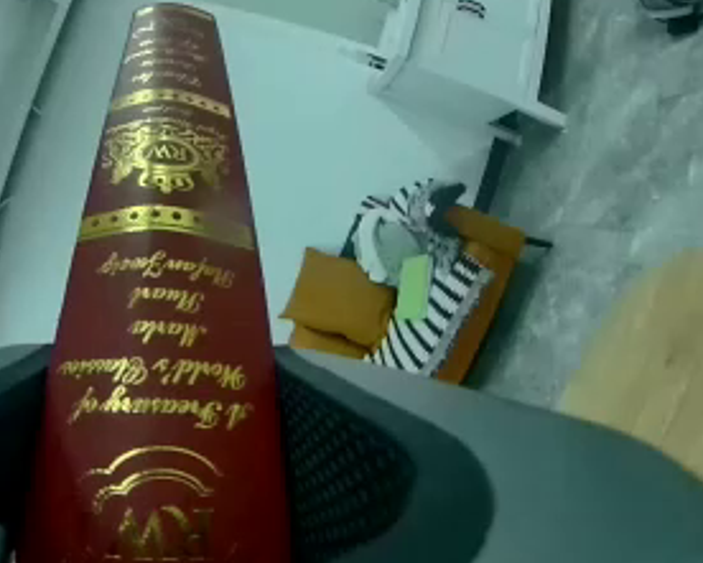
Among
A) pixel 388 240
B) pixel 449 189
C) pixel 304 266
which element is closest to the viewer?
pixel 449 189

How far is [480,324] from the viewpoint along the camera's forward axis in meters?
1.517

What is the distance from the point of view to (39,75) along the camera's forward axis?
1.504 m

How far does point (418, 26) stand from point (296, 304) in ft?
4.483

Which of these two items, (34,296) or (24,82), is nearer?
(24,82)

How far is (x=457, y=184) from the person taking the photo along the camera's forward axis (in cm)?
139.1

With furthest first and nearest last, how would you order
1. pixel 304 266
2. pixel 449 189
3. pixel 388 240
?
pixel 304 266, pixel 388 240, pixel 449 189

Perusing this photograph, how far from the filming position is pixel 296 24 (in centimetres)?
184.1

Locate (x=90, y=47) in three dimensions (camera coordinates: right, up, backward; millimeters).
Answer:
(-1482, 1386, -1633)

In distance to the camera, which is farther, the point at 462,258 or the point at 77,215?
the point at 77,215

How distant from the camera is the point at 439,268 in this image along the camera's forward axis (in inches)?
61.81

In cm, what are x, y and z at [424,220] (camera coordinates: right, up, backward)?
(25.4, 20.2, -141.9)

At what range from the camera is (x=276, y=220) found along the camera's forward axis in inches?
79.39

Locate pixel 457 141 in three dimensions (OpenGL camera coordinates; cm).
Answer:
(58.4, 68.7, -205.9)

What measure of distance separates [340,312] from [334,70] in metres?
1.224

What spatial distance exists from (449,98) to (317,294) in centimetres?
110.0

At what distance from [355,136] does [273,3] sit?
900 millimetres

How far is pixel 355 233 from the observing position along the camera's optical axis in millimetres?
2047

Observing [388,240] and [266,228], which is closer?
[388,240]

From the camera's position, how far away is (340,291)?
75.56 inches

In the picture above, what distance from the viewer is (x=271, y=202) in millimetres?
1994

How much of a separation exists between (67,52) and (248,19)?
3.953 feet

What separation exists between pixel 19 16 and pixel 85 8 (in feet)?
1.467
